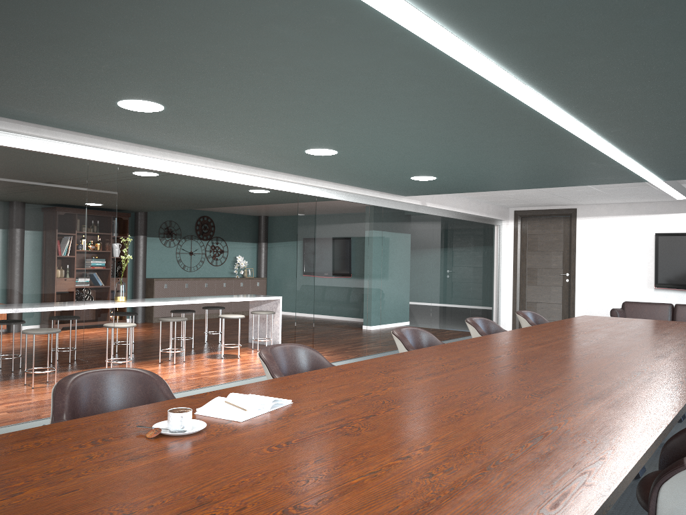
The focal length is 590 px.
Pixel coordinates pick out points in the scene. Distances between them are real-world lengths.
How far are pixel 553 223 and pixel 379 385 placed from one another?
8.30m

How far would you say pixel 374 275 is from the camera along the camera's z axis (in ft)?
23.4

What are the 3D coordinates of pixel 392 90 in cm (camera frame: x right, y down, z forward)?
(24, -82, 291)

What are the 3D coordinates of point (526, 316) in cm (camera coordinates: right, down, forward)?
(170, 55, 550)

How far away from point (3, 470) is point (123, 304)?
5276mm

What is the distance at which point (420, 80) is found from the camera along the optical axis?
274 centimetres

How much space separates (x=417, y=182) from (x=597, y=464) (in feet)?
15.9

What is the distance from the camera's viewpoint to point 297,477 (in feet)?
4.29

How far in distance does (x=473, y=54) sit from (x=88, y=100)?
2.09 m

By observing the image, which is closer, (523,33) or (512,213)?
(523,33)

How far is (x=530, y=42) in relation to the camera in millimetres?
2258

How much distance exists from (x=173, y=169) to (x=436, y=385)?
3.23 meters

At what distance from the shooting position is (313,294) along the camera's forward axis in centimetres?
625

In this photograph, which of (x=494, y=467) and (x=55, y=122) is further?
(x=55, y=122)

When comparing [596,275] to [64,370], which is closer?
[64,370]

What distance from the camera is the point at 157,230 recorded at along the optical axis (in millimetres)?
11549

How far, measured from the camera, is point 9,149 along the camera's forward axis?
3803mm

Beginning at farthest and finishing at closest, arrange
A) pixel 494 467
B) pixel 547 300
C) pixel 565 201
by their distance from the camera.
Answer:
pixel 547 300 → pixel 565 201 → pixel 494 467

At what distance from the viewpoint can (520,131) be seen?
375cm

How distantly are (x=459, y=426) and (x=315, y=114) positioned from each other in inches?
86.1

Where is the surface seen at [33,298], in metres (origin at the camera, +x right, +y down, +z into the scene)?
(-2.05, 0.27, 3.94)

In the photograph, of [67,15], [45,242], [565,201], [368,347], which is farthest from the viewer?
[565,201]

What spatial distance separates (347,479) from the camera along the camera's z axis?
131 centimetres
